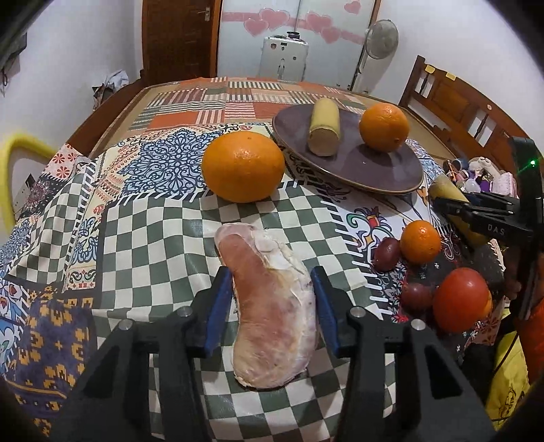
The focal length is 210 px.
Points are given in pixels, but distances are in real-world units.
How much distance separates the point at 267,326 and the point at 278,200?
0.348 ft

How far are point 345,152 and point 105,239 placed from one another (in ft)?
0.830

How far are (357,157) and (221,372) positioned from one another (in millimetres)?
236

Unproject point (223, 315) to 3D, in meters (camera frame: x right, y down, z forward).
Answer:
(-0.023, 0.045, 0.089)

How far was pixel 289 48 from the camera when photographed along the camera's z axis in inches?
47.92

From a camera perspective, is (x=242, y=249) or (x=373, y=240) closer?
(x=242, y=249)

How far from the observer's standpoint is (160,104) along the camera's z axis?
71.0cm

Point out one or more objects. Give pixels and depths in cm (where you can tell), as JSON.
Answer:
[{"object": "peeled pink pomelo segment", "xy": [275, 323], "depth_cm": 9.2}, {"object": "plate", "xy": [374, 170], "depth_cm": 20.8}, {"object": "red tomato", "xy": [461, 304]}, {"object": "large orange", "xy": [243, 167], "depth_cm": 13.4}]

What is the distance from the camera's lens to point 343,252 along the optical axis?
0.484 feet

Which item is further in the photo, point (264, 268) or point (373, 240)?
point (373, 240)

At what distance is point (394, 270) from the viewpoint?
0.139m

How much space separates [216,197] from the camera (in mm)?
168

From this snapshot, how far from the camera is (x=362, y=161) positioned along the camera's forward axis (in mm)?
217

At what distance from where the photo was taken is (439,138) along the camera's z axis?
3.331ft

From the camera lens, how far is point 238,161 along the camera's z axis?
0.435 ft

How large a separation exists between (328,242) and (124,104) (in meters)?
1.031

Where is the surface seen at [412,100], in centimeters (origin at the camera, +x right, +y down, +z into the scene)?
(111.9, -95.8, 118.9)
